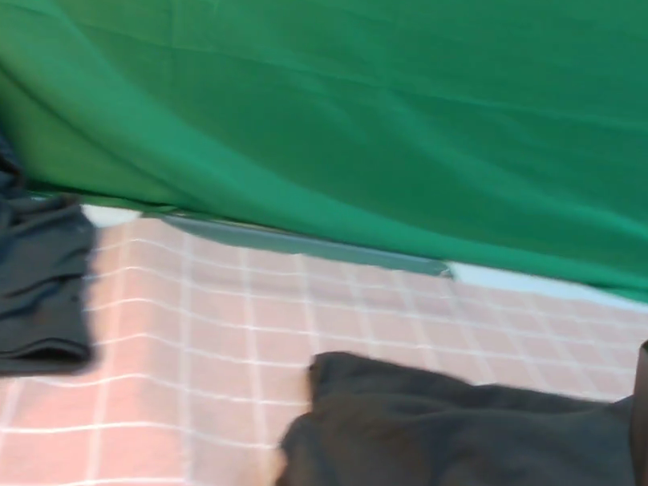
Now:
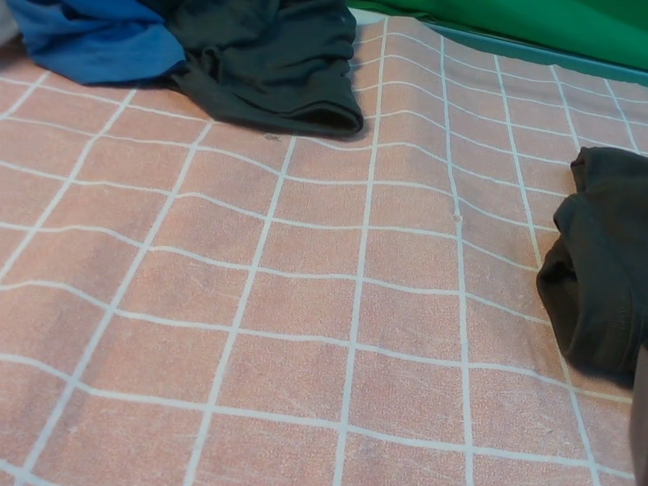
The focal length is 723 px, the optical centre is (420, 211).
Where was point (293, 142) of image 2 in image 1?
[15, 386]
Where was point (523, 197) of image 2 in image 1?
[259, 413]
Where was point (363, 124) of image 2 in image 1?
[95, 354]
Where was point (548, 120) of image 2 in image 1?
[290, 319]
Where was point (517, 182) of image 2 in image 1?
[254, 396]
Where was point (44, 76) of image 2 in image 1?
out of view
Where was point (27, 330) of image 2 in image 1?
out of view
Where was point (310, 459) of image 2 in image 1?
out of view
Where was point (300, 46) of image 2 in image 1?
[31, 268]
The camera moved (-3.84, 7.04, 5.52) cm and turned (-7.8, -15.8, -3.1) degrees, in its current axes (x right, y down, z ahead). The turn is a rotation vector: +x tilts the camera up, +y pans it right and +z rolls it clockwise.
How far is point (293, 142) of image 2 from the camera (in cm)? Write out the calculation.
Match in image 1: (15, 386)
Lens distortion: small
Corrected for the turn = (15, 386) rotated by (7.8, 15.8, 3.1) degrees = (247, 257)
Shift in y = 257 - 142 = 115 px
Pixels from centre = 257 - 211 = 46 px
Depth = (focal length × move down - pixels from centre × move ahead) / shift = (723 × 7.04 - 46 × 5.52) / 115 = (5089.92 - 253.92) / 115 = 4836 / 115 = 42.1 cm
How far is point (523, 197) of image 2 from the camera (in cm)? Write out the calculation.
Match in image 1: (259, 413)
Lens distortion: small
Corrected for the turn = (259, 413) rotated by (7.8, 15.8, 3.1) degrees = (455, 303)
Shift in y = 303 - 197 = 106 px
Pixels from centre = 303 - 211 = 92 px
Depth = (focal length × move down - pixels from centre × move ahead) / shift = (723 × 7.04 - 92 × 5.52) / 106 = (5089.92 - 507.84) / 106 = 4582.08 / 106 = 43.2 cm
